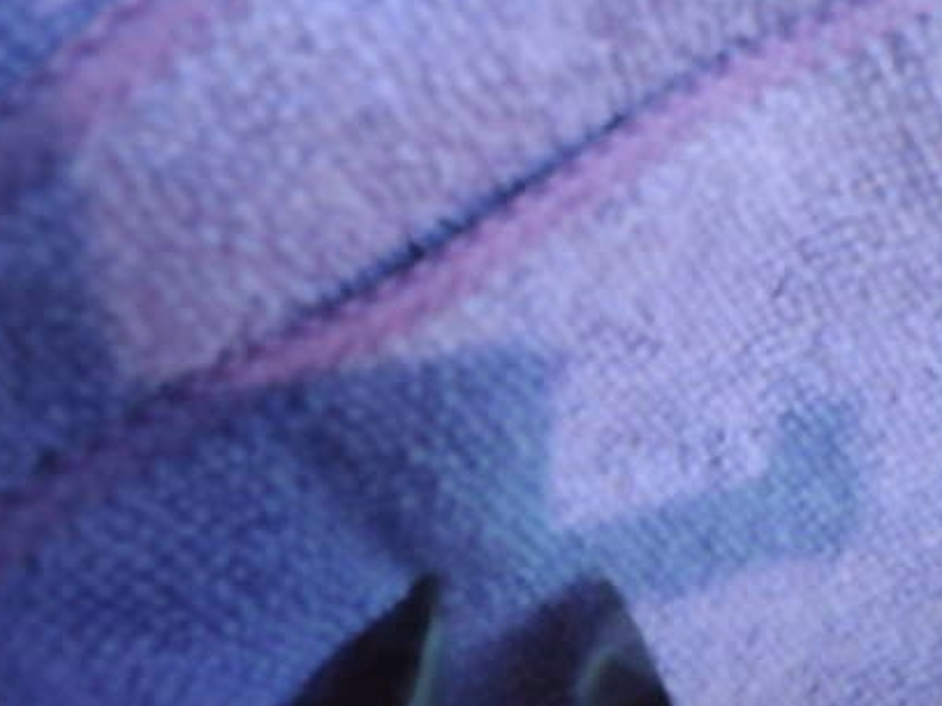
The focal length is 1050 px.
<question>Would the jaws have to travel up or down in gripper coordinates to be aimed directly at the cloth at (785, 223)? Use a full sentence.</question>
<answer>In the tool frame, the vertical direction toward the cloth at (785, 223) is up.</answer>
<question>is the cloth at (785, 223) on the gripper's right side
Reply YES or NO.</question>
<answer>YES</answer>
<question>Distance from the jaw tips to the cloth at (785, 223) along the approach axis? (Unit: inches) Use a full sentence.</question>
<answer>Counting only the direction the gripper points, the cloth at (785, 223) is ahead of the jaw tips by 1.1 inches.</answer>
